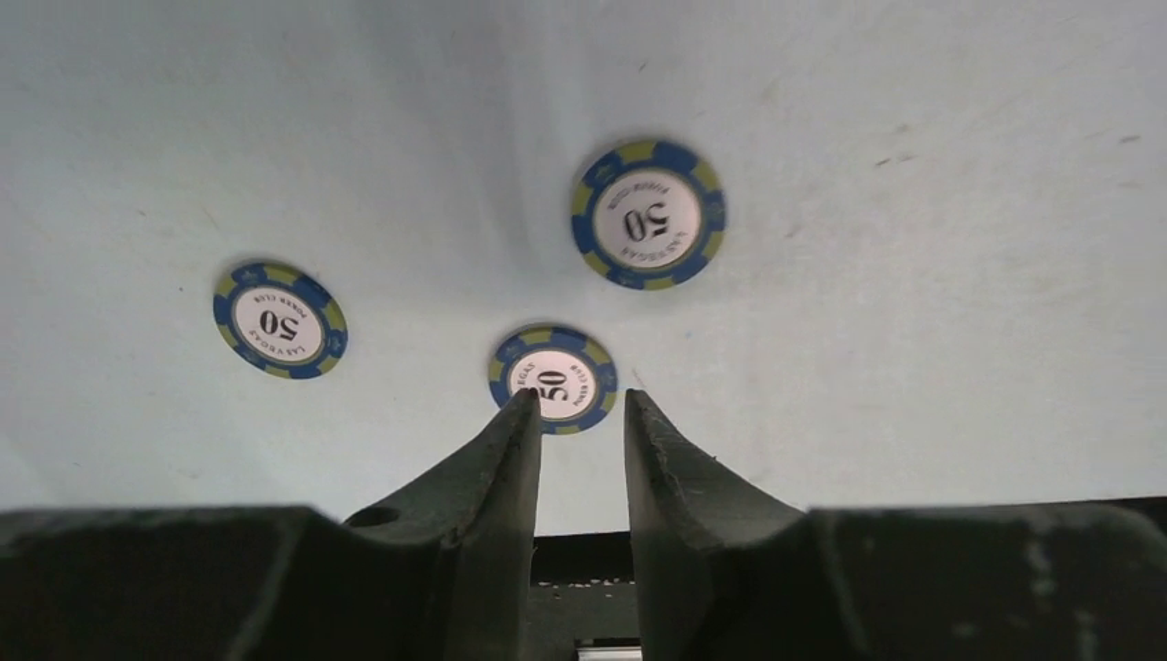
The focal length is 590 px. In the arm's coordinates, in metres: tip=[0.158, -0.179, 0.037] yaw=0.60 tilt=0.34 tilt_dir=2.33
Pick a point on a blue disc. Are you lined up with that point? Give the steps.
Blue disc: pixel (548, 358)
Where the gripper would land: (586, 341)
Gap right in the picture ≈ -0.011 m
Gap up in the picture ≈ -0.007 m
Picture right, in the arm's axes = (cos(yaw), sin(yaw)) = (cos(0.60), sin(0.60)) = (0.825, 0.565)
Picture up, in the arm's axes = (-sin(yaw), cos(yaw)) = (-0.565, 0.825)
Move = gap right * picture right + gap up * picture up = -0.011 * (0.825, 0.565) + (-0.007) * (-0.565, 0.825) = (-0.005, -0.012) m
New position = tip + move = (0.158, -0.179) + (-0.005, -0.012) = (0.153, -0.191) m
Distance to move = sqrt((-0.005)^2 + (-0.012)^2) = 0.013 m
Lined up (within 0.02 m)? 0.013 < 0.02, so yes
